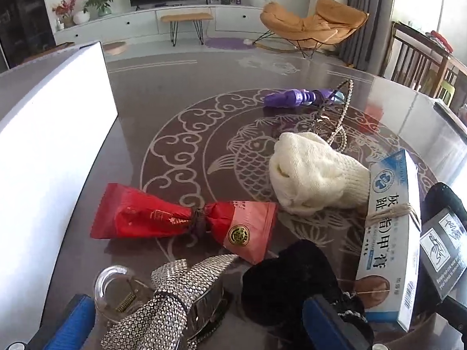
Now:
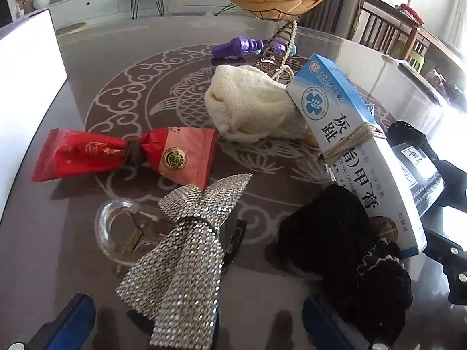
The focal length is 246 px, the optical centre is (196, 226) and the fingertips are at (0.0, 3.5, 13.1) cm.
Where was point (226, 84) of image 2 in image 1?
[292, 159]
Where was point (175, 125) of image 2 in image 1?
[237, 194]
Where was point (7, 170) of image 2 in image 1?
[61, 215]
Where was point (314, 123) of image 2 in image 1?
[374, 195]
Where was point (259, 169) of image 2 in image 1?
[313, 242]
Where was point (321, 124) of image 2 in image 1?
[378, 196]
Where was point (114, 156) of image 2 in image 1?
[178, 225]
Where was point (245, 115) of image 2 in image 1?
[309, 193]
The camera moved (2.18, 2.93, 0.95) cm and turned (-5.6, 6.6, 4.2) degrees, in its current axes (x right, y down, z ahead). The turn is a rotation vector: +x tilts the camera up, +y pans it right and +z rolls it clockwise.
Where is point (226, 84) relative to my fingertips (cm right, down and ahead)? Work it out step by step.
Same point in image 1: (292, 159)
Lens distortion: too large to triangulate
Estimated depth ≈ 13.9 cm
Right of the camera ≈ 1.9 cm
Down from the camera ≈ -9.1 cm
Offset = (right, down, depth) − fingertips = (1.9, -9.1, 13.9) − (0.0, 3.5, 13.1) = (1.9, -12.6, 0.8) cm
Between the fingers? no
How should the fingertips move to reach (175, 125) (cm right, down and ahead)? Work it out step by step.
Same point in image 1: (237, 194)
Lens distortion: too large to triangulate
Estimated depth ≈ 18.4 cm
Right of the camera ≈ -1.7 cm
Down from the camera ≈ -8.0 cm
Offset = (right, down, depth) − fingertips = (-1.7, -8.0, 18.4) − (0.0, 3.5, 13.1) = (-1.7, -11.5, 5.3) cm
Between the fingers? no
